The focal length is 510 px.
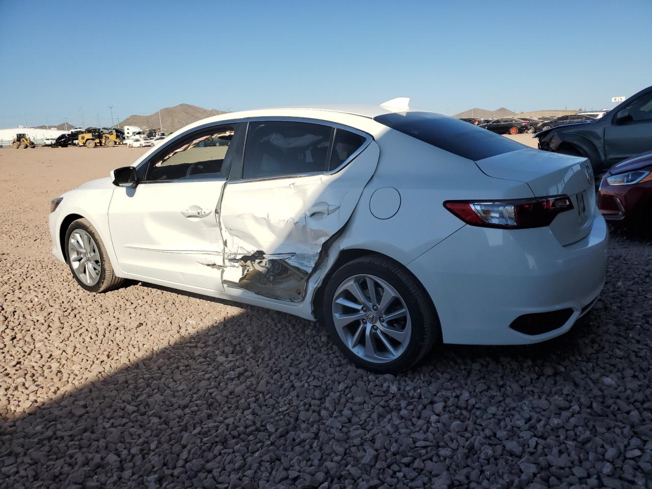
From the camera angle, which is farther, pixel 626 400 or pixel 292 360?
pixel 292 360

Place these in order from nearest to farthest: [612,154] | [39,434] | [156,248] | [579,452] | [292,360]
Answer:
1. [579,452]
2. [39,434]
3. [292,360]
4. [156,248]
5. [612,154]

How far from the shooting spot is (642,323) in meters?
3.58

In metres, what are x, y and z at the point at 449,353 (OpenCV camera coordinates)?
(0.82, 0.73, 3.43)

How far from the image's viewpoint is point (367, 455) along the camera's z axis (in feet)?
8.31

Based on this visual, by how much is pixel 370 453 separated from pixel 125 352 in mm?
2166

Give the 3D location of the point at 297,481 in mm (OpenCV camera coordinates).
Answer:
(-135, 1109, 2396)

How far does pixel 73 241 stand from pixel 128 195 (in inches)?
39.2

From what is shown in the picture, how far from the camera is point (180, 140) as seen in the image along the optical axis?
4.21m

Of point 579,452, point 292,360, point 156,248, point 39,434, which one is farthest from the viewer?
point 156,248

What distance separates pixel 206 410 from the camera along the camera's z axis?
119 inches

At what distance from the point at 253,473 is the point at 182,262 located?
2.04 m

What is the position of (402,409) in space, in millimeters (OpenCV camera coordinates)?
(433, 933, 2891)

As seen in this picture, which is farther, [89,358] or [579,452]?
[89,358]

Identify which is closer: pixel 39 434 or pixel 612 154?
pixel 39 434

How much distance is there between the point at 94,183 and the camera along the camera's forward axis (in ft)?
16.2

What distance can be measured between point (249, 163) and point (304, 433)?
1917 mm

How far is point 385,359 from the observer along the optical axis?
3164mm

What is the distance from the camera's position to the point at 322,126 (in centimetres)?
343

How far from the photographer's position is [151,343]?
396 centimetres

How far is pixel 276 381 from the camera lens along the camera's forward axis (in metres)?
3.31

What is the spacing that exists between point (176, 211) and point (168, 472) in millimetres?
2072

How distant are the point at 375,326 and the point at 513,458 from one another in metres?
1.06
